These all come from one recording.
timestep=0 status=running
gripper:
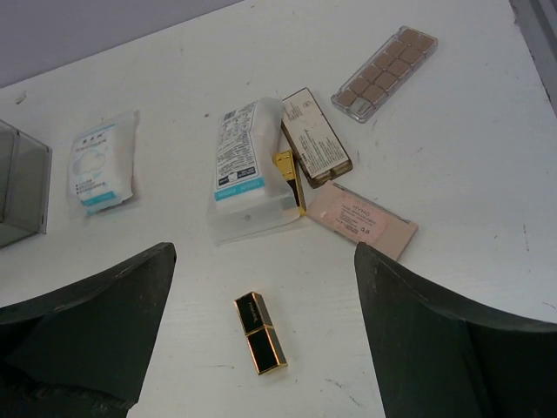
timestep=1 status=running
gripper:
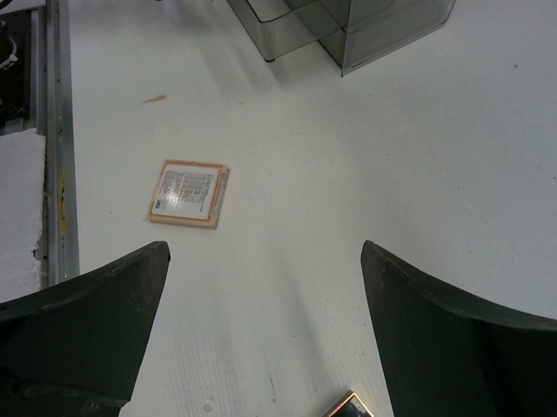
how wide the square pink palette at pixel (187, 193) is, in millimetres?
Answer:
Approx. 72 mm
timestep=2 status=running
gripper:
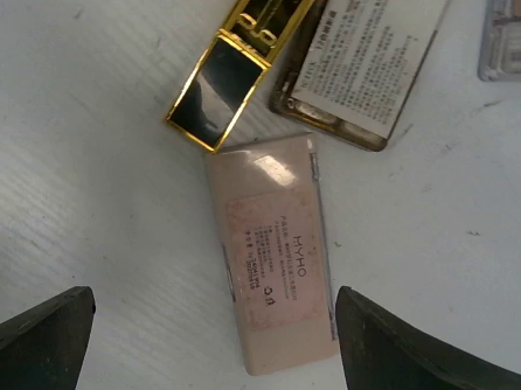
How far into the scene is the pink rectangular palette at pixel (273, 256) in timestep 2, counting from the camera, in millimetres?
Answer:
Approx. 197 mm
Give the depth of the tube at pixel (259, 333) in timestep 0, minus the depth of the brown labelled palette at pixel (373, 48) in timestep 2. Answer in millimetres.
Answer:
142 mm
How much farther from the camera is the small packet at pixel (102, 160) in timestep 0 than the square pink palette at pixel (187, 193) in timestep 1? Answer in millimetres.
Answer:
111 mm
